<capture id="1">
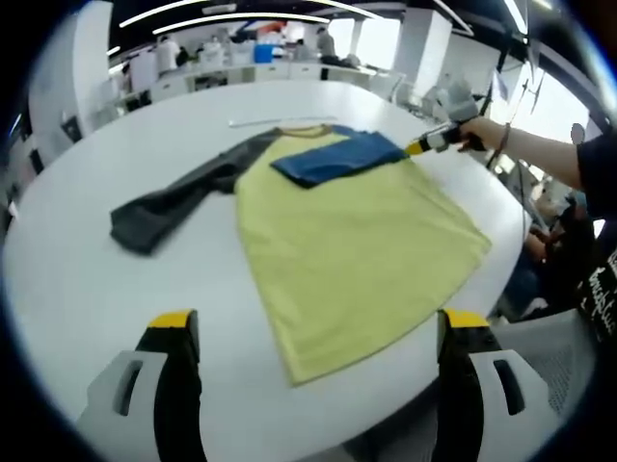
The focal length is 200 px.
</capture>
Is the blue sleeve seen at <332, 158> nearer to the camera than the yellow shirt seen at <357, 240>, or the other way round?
The yellow shirt.
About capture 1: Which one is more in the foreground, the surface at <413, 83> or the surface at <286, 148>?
The surface at <286, 148>.
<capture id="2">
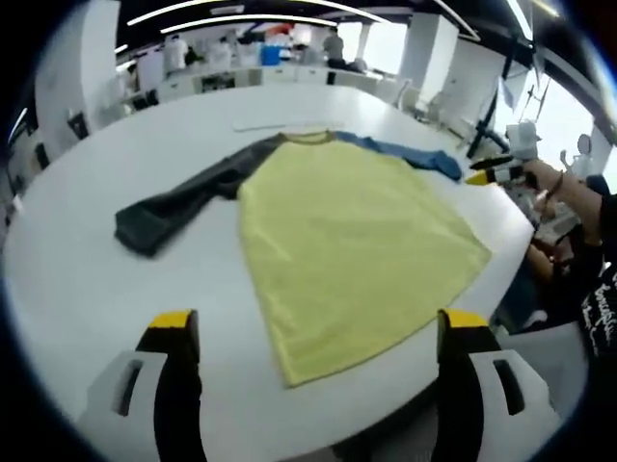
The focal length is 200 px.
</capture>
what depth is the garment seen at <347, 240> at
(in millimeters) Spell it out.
Two hundred forty-seven millimetres.
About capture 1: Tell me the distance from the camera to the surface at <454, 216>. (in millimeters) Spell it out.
Three hundred one millimetres.
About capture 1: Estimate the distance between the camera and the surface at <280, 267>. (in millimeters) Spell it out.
Two hundred four millimetres.
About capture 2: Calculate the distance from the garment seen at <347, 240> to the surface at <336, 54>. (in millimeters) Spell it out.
Four thousand nine hundred twenty-four millimetres.
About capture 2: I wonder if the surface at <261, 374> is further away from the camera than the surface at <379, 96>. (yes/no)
No.
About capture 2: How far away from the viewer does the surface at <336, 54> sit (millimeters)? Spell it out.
Three thousand three hundred twenty-two millimetres.
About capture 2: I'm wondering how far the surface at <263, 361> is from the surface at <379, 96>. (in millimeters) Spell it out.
Two thousand seven hundred eighty-nine millimetres.
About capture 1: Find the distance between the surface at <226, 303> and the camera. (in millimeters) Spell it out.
One hundred sixty-nine millimetres.
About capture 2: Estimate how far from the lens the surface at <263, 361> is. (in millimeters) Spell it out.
One hundred forty-nine millimetres.
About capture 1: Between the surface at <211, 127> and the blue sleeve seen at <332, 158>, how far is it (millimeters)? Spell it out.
Three hundred fourteen millimetres.
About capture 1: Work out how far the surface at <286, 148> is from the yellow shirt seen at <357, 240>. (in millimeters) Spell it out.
Two hundred twenty-one millimetres.
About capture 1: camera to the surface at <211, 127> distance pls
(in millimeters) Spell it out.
Four hundred eight millimetres.
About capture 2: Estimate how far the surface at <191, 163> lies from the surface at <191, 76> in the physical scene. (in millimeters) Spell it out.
One thousand nine hundred sixty-four millimetres.
